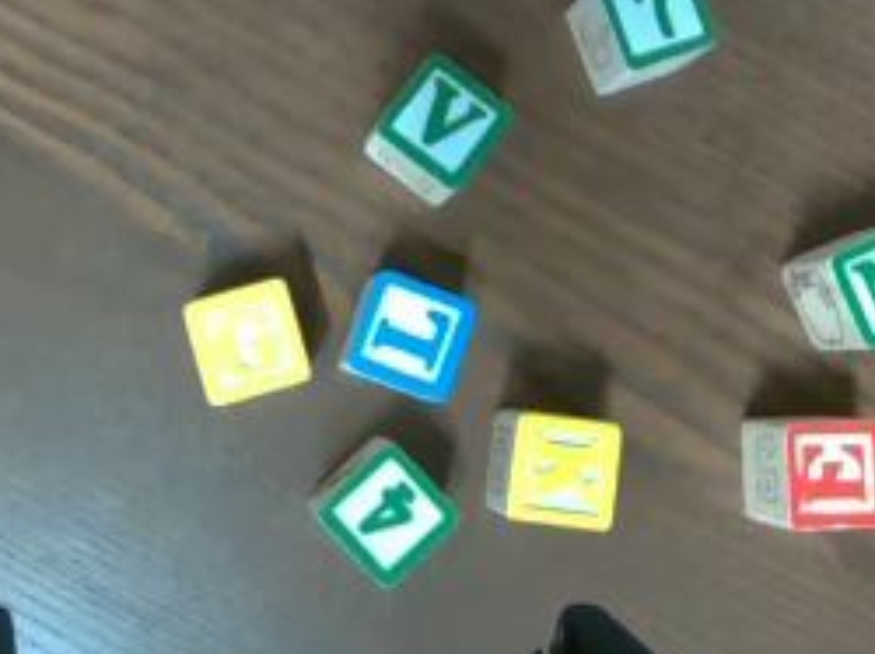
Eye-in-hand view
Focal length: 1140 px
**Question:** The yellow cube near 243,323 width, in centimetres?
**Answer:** 3.0

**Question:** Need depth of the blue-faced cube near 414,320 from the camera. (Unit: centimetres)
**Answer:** 32.3

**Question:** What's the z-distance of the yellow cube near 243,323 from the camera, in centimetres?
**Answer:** 32.2

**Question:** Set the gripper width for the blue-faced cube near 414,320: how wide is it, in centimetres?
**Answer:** 3.2

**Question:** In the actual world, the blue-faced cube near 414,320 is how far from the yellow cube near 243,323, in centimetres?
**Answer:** 4.9

